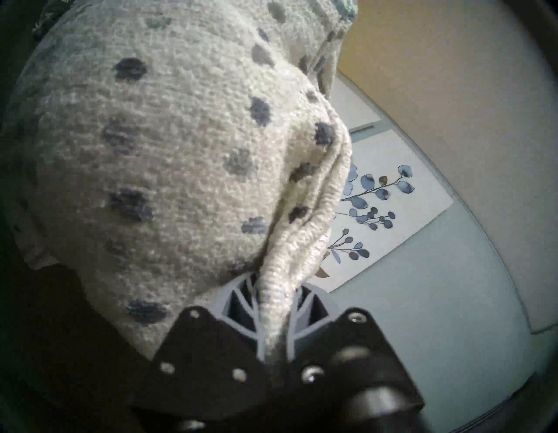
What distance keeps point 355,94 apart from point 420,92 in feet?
1.453

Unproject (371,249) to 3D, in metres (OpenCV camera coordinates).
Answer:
(0.441, 0.158, 0.945)

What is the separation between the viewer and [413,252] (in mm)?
977

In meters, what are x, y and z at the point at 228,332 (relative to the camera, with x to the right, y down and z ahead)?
(-0.016, 0.039, 0.068)

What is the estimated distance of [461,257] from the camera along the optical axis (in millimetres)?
1010

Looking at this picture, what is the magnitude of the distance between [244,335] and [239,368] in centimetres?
1.4

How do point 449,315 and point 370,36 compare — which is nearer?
point 449,315

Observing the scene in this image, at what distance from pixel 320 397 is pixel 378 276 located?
0.996 meters

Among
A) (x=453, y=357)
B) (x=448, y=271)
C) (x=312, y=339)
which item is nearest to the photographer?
(x=312, y=339)

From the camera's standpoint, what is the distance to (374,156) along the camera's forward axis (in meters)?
1.192

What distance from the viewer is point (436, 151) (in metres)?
1.270

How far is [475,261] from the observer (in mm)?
1016

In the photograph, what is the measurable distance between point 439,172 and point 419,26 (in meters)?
0.943

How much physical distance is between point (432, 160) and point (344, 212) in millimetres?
883

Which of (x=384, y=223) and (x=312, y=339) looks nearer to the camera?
(x=312, y=339)

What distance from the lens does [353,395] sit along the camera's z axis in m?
0.044

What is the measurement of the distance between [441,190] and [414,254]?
0.501 meters

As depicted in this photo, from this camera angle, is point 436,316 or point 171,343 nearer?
point 171,343

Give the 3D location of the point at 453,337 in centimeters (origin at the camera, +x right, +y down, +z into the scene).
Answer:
(84.6, 58.0, 82.2)

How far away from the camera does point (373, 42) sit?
1.302 m

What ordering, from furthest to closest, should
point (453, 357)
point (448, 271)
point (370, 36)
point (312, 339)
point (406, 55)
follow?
point (370, 36), point (406, 55), point (448, 271), point (453, 357), point (312, 339)

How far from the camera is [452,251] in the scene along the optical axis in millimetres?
1014

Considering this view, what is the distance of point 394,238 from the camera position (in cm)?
98.3
